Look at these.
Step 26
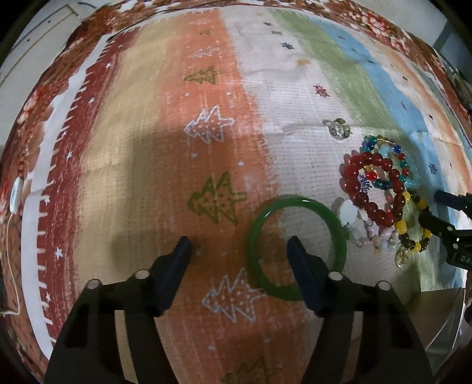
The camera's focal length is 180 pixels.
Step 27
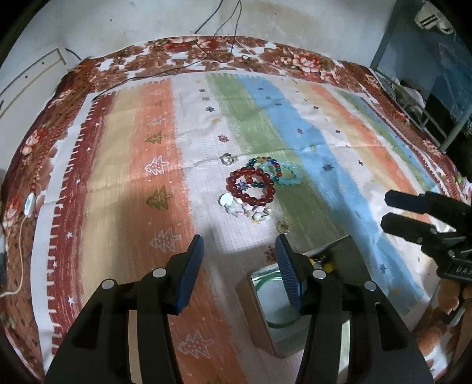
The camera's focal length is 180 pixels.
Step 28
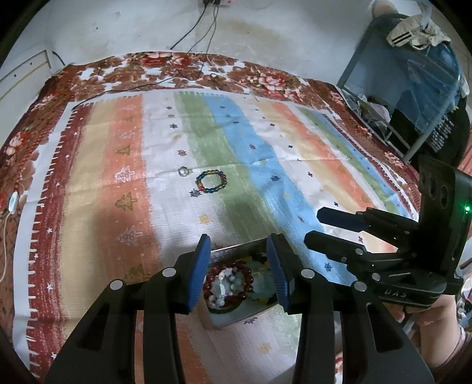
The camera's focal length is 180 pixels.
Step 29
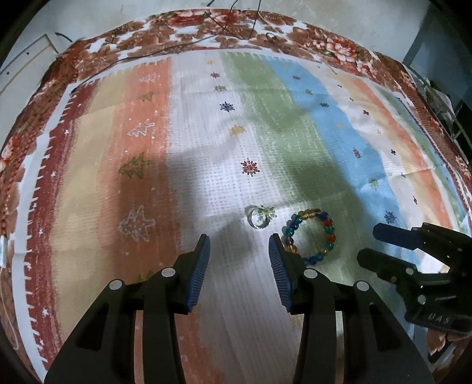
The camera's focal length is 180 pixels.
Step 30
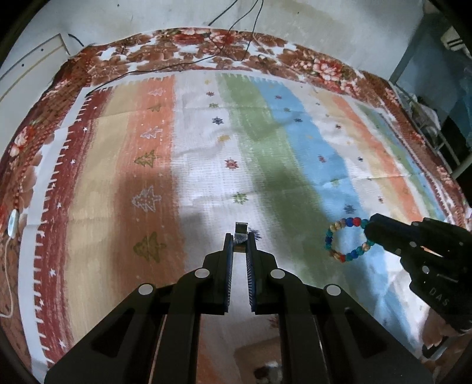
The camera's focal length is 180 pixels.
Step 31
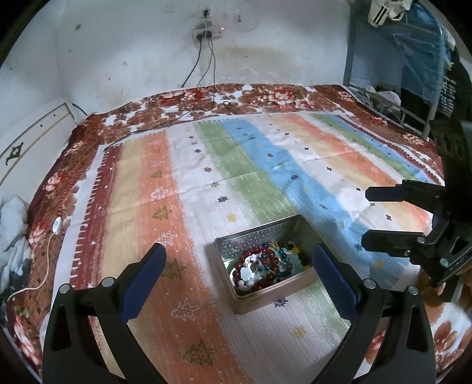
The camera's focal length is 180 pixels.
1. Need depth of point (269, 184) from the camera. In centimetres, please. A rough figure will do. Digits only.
43
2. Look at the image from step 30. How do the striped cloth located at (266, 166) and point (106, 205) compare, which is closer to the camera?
point (106, 205)
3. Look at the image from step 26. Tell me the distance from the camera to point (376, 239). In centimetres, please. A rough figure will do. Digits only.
12
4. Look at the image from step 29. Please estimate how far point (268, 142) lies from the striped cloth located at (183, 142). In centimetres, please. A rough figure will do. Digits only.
11
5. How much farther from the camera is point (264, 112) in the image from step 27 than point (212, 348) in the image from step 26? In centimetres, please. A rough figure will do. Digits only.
33
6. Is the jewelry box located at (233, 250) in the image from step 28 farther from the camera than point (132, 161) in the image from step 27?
no
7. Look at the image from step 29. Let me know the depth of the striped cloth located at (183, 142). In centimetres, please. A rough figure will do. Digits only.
21
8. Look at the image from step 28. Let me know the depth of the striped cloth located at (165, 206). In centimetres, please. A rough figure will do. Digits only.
30
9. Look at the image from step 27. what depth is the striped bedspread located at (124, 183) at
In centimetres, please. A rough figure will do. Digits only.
26
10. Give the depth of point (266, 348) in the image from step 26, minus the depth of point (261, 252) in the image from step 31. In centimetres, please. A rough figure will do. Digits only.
-18
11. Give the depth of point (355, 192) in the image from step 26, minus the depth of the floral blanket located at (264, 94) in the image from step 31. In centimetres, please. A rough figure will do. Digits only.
-84
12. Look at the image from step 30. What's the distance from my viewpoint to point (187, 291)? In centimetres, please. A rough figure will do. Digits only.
7
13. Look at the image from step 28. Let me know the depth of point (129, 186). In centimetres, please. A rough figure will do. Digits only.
30
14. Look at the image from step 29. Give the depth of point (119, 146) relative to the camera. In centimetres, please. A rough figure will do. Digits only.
20
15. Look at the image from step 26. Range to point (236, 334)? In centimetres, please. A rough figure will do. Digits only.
10
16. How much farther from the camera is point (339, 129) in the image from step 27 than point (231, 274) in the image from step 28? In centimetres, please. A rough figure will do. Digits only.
22
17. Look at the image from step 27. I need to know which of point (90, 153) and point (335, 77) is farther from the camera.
point (335, 77)
